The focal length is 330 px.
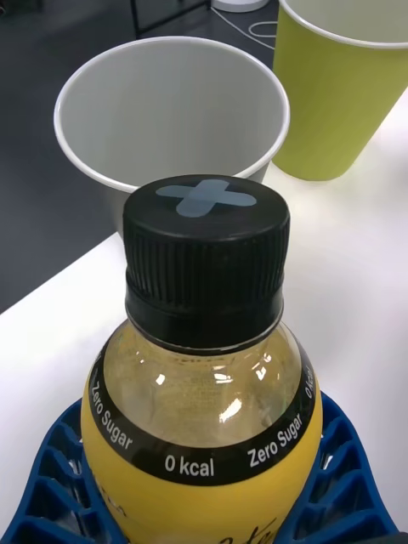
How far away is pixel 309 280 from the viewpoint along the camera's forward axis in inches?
18.45

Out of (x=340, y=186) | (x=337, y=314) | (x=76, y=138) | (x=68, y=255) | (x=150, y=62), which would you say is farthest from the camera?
(x=68, y=255)

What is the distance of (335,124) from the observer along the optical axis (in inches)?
17.32

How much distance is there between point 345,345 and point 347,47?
34.0 cm

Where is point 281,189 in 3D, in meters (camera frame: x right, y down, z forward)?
(0.129, -0.136, 0.543)

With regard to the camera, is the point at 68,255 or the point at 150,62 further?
the point at 68,255

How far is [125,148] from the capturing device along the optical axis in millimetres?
412

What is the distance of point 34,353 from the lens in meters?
0.420

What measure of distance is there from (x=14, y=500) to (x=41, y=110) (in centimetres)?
179.9

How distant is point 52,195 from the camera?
1408mm

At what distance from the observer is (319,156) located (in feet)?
1.641

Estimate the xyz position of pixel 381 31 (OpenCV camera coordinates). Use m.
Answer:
(0.248, -0.338, 0.460)

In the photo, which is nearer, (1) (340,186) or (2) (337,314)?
(2) (337,314)

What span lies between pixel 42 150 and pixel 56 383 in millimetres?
1448

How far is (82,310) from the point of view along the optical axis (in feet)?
1.465

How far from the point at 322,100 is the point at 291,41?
7.7 centimetres

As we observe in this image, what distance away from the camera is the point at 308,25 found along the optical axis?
349 mm

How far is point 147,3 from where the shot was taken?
6.541ft

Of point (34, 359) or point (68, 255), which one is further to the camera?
point (68, 255)

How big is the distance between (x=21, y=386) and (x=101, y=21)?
2333mm

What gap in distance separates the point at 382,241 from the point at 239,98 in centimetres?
30.6

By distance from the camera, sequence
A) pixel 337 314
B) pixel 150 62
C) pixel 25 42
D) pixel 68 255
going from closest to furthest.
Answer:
pixel 150 62 → pixel 337 314 → pixel 68 255 → pixel 25 42

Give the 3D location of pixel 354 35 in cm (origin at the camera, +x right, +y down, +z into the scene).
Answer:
(22.4, -35.2, 48.7)
